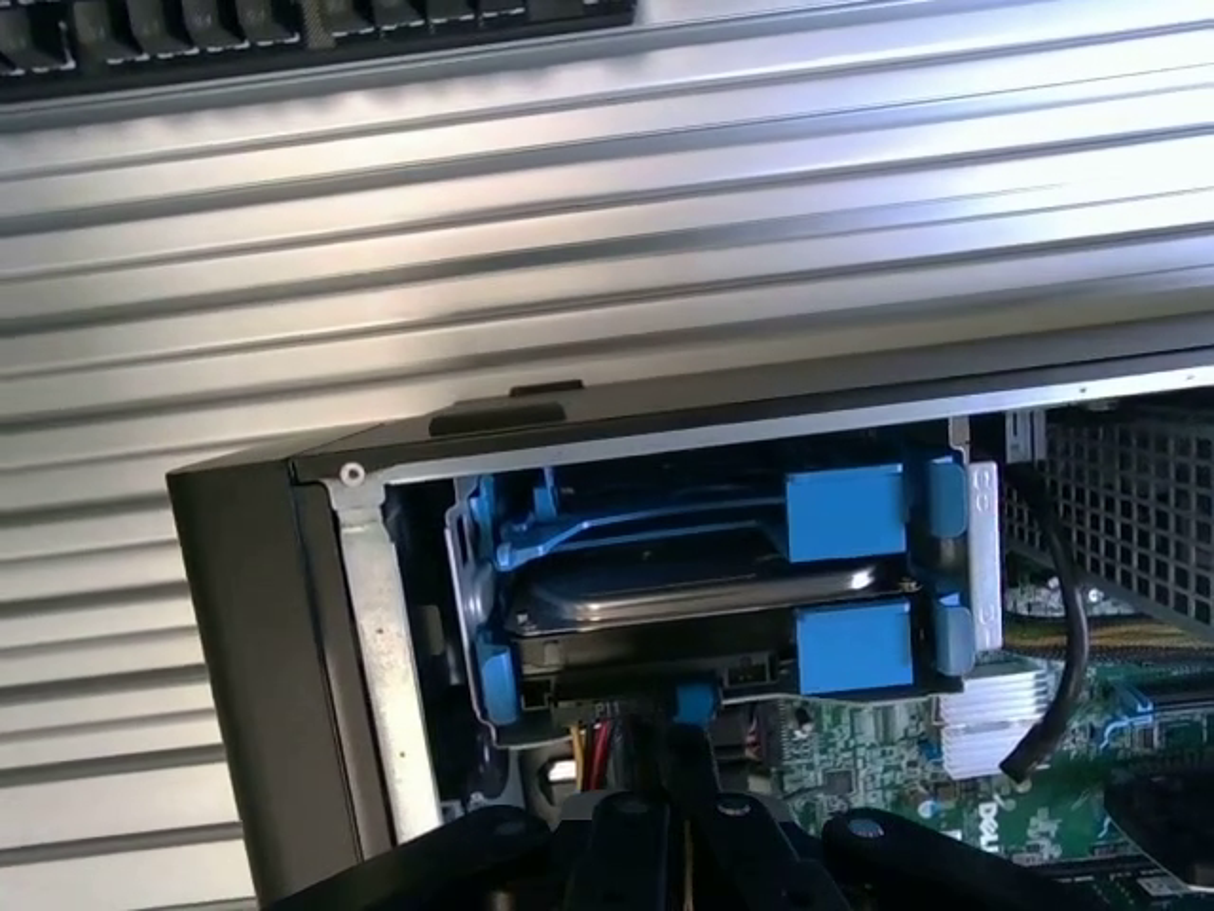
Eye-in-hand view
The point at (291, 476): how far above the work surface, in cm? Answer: 17.7
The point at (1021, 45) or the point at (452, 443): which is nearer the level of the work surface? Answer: point at (1021, 45)
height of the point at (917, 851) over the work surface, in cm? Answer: 24.3
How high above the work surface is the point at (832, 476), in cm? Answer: 16.4
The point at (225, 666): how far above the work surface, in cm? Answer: 17.6
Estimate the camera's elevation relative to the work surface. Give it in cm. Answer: 32.7
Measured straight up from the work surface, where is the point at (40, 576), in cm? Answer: 0.0
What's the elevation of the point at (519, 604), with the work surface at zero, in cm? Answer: 14.5
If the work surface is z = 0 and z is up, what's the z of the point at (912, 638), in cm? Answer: 16.1
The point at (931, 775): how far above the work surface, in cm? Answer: 2.6
